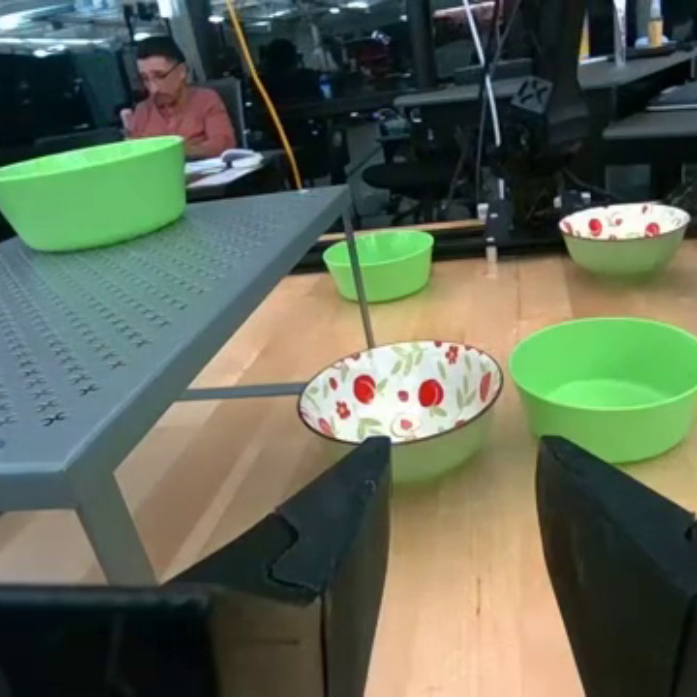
Lateral shift needed to align the end effector with the patterned bowl at [411, 390] (cm)? No need to be exact.
left: 1

I need to line up with the plain green mini bowl at [88, 196]. How far sideways (cm)? No need to be exact.
left: 19

From the wrist camera's point of view, how high or low is the plain green mini bowl at [88, 196] relative to the gripper's aim (cm)? No need to be exact.
up: 2

How far is the plain green mini bowl at [88, 196] beyond where the jaws currently end, along the gripper axis (cm)? No need to be exact. Digits only.
26

